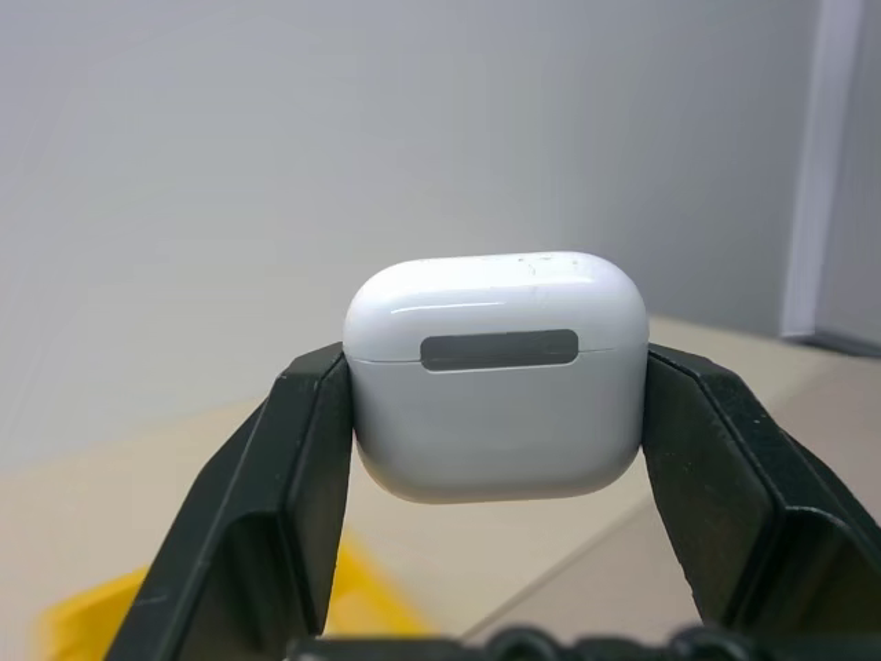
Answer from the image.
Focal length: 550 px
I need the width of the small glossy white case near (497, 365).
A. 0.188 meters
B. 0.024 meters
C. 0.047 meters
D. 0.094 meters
C
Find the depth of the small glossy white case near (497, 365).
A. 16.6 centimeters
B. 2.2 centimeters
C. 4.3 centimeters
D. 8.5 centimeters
D
